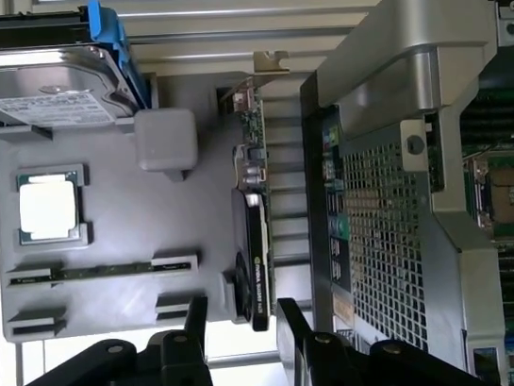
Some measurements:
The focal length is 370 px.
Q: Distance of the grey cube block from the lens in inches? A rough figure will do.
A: The camera is separated from the grey cube block by 7 in.
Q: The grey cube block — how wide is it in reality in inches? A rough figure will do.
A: The grey cube block is roughly 1 in across.
